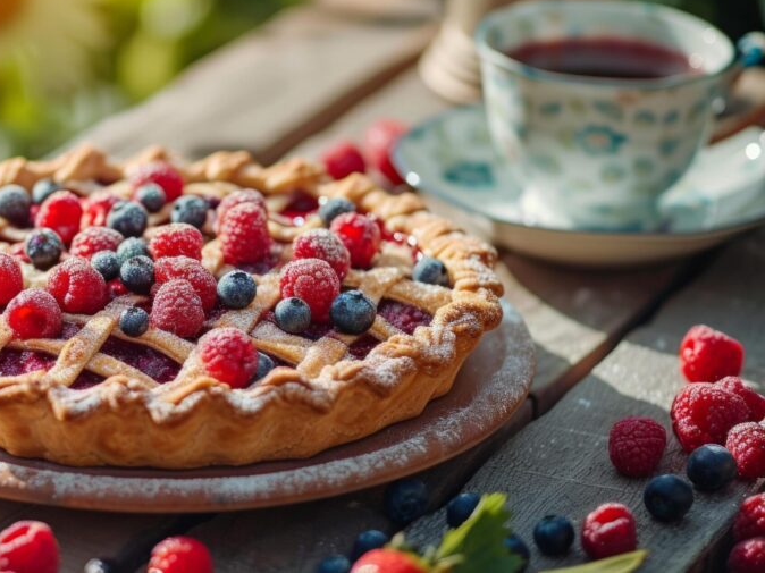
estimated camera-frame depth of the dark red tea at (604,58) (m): 0.840
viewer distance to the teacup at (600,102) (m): 0.775
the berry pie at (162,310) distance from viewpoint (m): 0.668
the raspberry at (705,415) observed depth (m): 0.674
